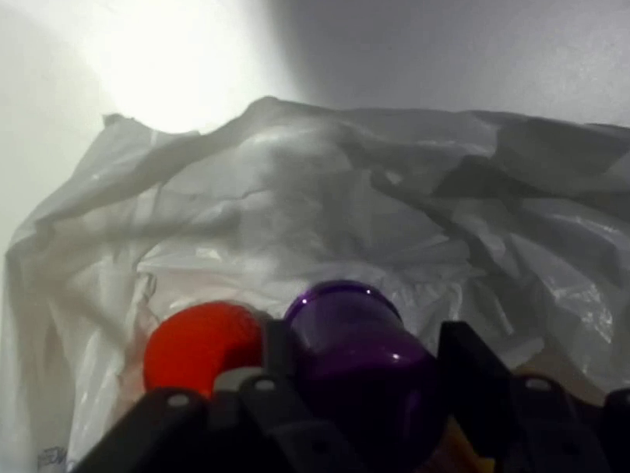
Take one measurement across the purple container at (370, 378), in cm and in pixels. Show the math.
Actual span: about 6.4 cm
Edge pixels: (303, 294), (427, 455)
Apparent span = sqrt((427 - 303)^2 + (455 - 294)^2) = 203 px
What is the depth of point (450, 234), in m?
0.19
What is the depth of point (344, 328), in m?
0.16
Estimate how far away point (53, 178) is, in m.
0.20
